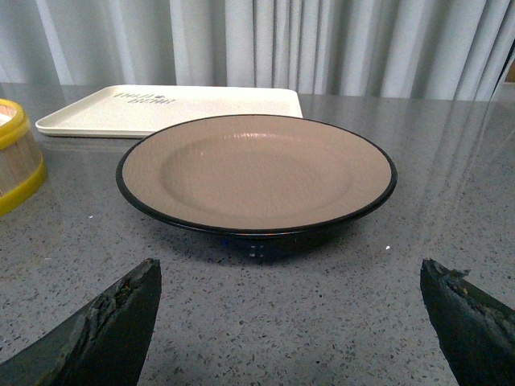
Q: I want to know the distance between the gripper fingertips and the tan plate at pixel (x=244, y=176). Use cm. A rough figure will do.
A: About 21 centimeters
